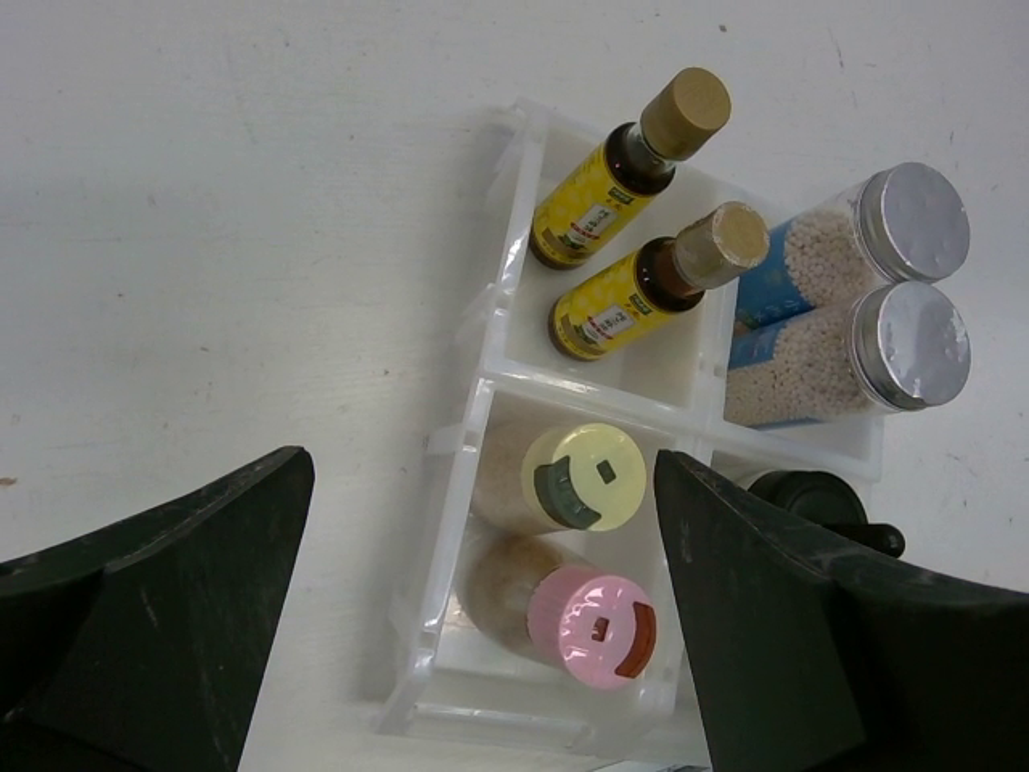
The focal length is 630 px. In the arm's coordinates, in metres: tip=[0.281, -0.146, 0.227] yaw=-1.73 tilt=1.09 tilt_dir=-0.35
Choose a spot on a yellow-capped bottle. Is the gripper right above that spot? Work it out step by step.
Yellow-capped bottle: at (582, 475)
Where the gripper would land: (359, 484)
Offset right in the picture ~ 0.079 m
Offset up in the picture ~ 0.002 m
Picture right, in the arm's axes = (cos(yaw), sin(yaw)) = (cos(-1.73), sin(-1.73)) = (-0.159, -0.987)
Picture up, in the arm's axes = (-sin(yaw), cos(yaw)) = (0.987, -0.159)
Move = offset right * picture right + offset up * picture up = 0.079 * (-0.159, -0.987) + 0.002 * (0.987, -0.159) = (-0.011, -0.078) m
New position = tip + move = (0.281, -0.146) + (-0.011, -0.078) = (0.270, -0.224) m
Length of the move = sqrt((-0.011)**2 + (-0.078)**2) = 0.079 m
Lined up (within 0.02 m)? 0.079 >= 0.02, so no
